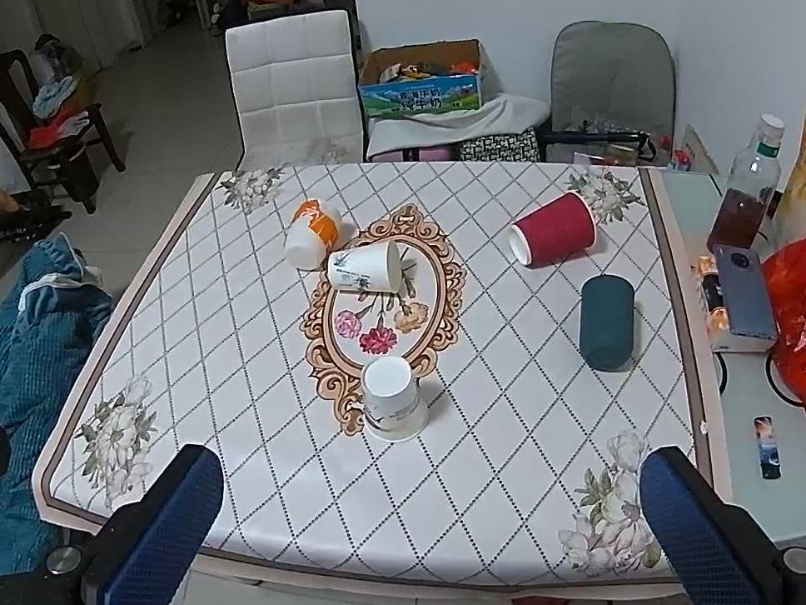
(1) If someone looks at this photo as it is, which side, right or left, should they search for the dark teal cup at x=604, y=321?
Solution: right
(2) If the gripper ignored the item closer to the image's top edge, which of the dark teal cup at x=604, y=321 or the red cup at x=554, y=230 would it pick?
Solution: the dark teal cup
(3) If this camera image were flipped horizontally twice, which side of the red cup at x=554, y=230 would the orange-and-white cup at x=309, y=230 be on: right or left?
Solution: left
(4) A crop window is centered on the bottle at x=749, y=187. To re-center it on the white printed cup at x=366, y=266, which way should it slide, left or right?
Solution: left
(5) A point further along the ray from the orange-and-white cup at x=309, y=230 past the phone lies on which side of the phone, left or right?
Solution: right
(6) To set a sponge in the same half of the image as the red cup at x=554, y=230, should the robot put it in the right or left half?
Solution: right
